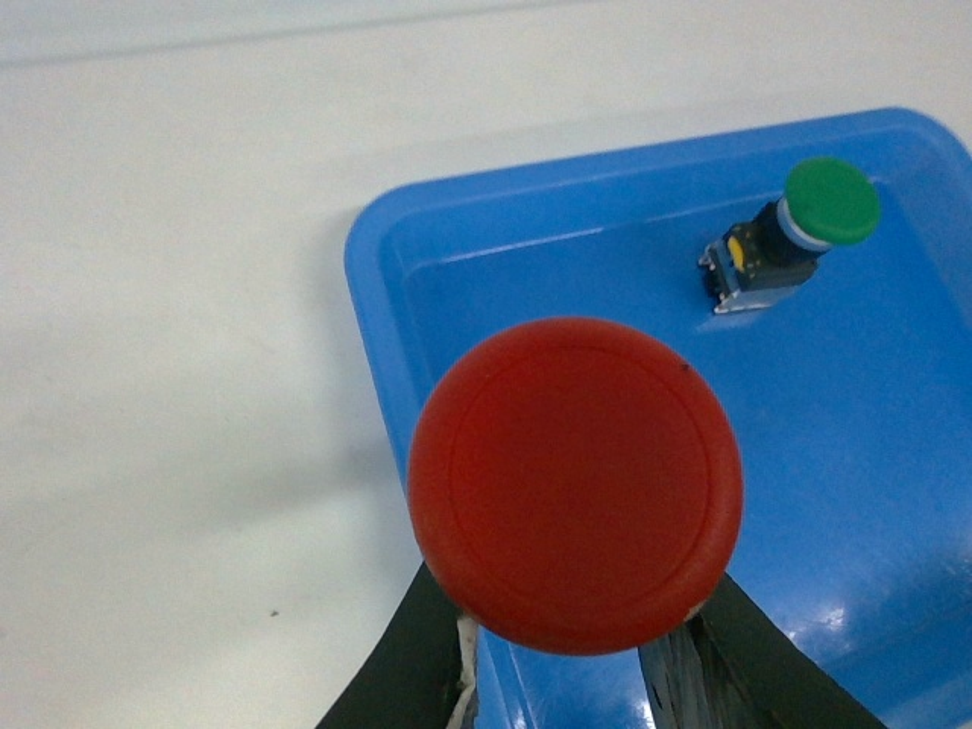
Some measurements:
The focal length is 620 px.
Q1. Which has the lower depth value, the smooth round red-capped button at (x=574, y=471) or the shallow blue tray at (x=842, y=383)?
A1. smooth round red-capped button

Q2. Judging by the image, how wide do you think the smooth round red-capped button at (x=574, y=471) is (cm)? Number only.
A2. 3.6

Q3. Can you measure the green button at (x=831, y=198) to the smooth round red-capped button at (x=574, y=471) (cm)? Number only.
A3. 22.5

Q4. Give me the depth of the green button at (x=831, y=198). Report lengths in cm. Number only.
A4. 23.9

